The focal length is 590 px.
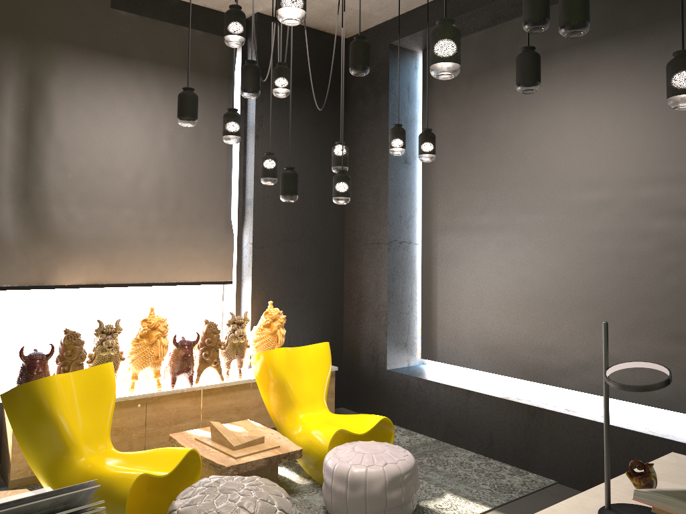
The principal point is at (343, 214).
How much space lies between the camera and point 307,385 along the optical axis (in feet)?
15.1

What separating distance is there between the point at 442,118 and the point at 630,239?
2.20 m

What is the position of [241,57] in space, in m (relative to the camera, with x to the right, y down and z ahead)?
(-1.00, -1.55, 5.86)

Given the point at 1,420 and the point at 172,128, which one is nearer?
the point at 1,420

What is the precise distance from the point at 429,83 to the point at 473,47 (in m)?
0.62

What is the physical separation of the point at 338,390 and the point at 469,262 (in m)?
1.97

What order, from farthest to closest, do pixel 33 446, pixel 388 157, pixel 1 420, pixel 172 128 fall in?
pixel 388 157 > pixel 172 128 > pixel 1 420 > pixel 33 446

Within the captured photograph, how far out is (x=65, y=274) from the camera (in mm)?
4780

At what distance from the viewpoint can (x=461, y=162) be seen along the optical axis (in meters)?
5.63

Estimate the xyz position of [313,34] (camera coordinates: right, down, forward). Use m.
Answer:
(-0.30, -1.87, 6.16)

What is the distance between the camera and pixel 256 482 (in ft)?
10.5

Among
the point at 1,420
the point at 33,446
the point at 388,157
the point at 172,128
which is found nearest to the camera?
the point at 33,446

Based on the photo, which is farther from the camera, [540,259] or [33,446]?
[540,259]

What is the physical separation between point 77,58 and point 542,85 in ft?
12.7

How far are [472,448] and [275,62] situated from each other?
395 cm

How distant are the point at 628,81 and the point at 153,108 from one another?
3915 millimetres

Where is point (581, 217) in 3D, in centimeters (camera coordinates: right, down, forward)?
(187, 3, 464)

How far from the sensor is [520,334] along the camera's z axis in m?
5.02

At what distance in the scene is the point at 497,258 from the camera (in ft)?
17.2

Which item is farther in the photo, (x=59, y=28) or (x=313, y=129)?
(x=313, y=129)

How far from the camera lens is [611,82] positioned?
14.8 feet

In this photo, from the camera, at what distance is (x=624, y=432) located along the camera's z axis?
387 cm

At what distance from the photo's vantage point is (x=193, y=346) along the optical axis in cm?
474
